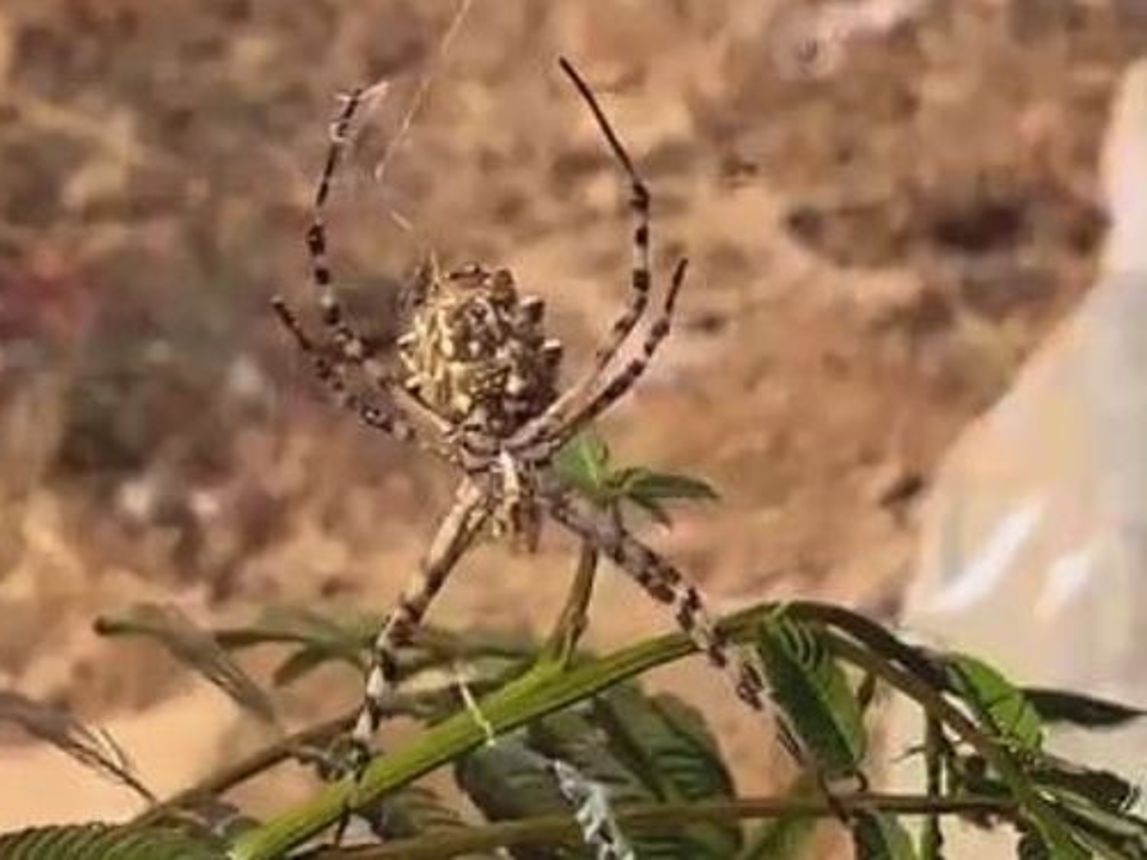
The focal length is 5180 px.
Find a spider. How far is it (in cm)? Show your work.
Pixel: (498, 423)
Opposite edges: (361, 92), (808, 767)
Size in pixels = √((808 − 361)² + (767 − 92)²) = 810 px
Physical size ≈ 6.0 cm
Distance from the camera = focal length × physical size ÷ size in pixels = 5180 × 6.0 ÷ 810 = 38.4 cm
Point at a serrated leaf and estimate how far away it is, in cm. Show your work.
Pixel: (191, 652)
Opposite edges: (127, 611), (276, 716)
Size in pixels = √((276 − 127)² + (716 − 611)²) = 182 px
Physical size ≈ 1.6 cm
Distance from the camera = focal length × physical size ÷ size in pixels = 5180 × 1.6 ÷ 182 = 45.5 cm
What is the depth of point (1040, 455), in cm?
58.1
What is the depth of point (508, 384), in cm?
38.1
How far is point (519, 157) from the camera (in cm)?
55.8
